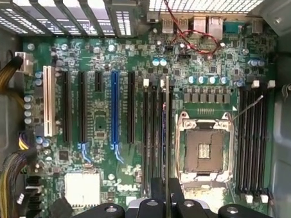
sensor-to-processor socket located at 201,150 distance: 327 millimetres
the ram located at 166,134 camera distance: 323 millimetres
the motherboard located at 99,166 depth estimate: 326 millimetres
